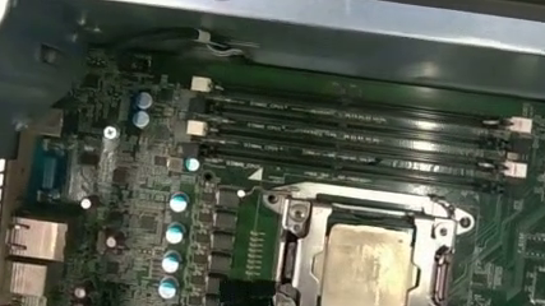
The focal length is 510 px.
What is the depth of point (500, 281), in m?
0.243
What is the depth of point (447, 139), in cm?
24.3
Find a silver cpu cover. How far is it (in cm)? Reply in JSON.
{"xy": [365, 255], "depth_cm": 23.6}
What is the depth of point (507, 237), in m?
0.244
